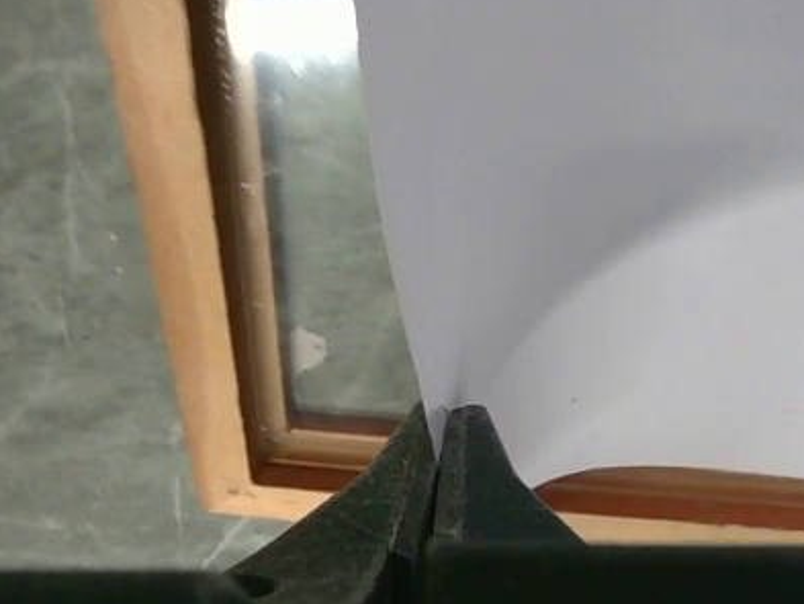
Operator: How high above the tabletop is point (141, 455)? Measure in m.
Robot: 0.000
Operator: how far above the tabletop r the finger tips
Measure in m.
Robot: 0.052
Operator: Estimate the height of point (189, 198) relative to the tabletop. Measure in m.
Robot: 0.019
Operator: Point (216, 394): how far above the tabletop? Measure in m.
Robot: 0.019
